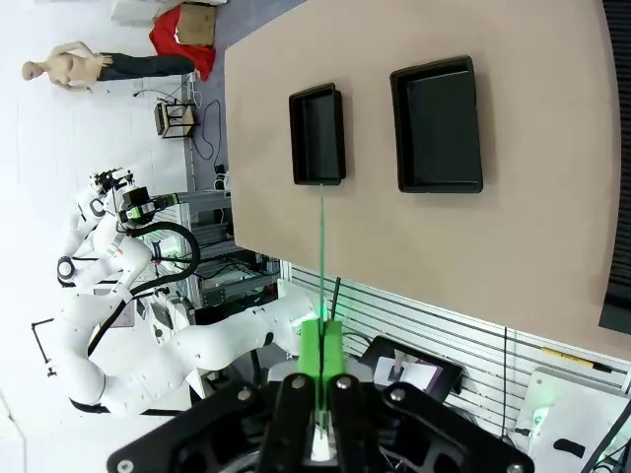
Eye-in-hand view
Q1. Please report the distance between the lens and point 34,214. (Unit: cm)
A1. 248.3

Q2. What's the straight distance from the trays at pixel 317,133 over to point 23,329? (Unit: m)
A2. 3.544

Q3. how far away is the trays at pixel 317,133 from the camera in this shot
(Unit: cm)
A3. 68.7

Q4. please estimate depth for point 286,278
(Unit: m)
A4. 1.107

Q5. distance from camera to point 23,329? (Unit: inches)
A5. 98.8

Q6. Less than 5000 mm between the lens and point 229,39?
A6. Yes.

